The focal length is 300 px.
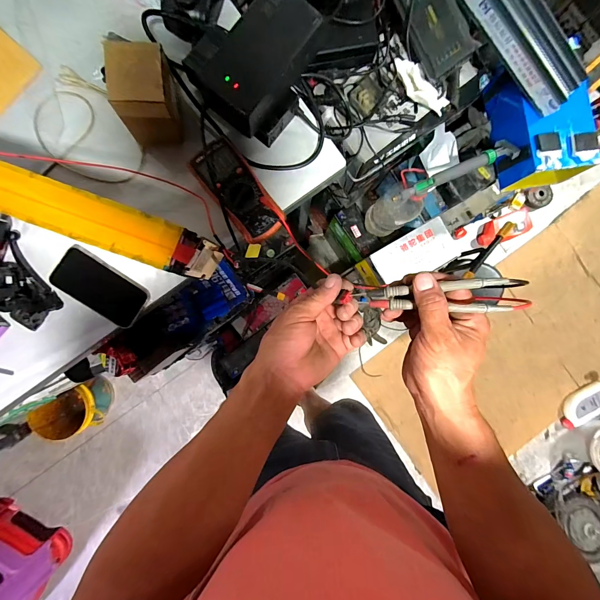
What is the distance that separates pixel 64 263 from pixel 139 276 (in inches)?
4.87

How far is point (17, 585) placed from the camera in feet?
3.523

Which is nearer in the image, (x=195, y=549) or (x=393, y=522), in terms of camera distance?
(x=195, y=549)

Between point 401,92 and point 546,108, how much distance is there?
29.5 cm

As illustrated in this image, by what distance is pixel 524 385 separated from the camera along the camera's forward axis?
1345mm

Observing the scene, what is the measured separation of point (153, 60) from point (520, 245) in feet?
4.848

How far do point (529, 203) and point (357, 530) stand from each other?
5.110ft

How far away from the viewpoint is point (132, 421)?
1.274m

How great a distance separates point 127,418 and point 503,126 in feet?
5.263

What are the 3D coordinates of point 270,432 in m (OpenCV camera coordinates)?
(-0.032, 0.141, 0.324)

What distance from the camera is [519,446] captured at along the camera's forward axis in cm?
133.8

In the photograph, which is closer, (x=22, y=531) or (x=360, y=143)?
(x=360, y=143)

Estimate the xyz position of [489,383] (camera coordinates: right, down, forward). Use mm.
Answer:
(839, 370, 1345)

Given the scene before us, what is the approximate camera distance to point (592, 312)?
1.343 meters

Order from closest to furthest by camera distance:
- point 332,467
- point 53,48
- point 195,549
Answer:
point 195,549 → point 332,467 → point 53,48

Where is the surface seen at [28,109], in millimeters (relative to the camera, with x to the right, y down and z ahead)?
(-496, -348, 553)

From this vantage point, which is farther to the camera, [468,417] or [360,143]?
[360,143]

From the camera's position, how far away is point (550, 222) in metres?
1.343

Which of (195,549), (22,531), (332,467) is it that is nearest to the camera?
(195,549)

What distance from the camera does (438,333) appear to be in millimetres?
279

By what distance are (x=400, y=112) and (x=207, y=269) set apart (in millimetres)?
528

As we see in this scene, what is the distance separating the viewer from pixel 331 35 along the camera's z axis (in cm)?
60.1

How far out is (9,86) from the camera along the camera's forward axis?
0.550 meters
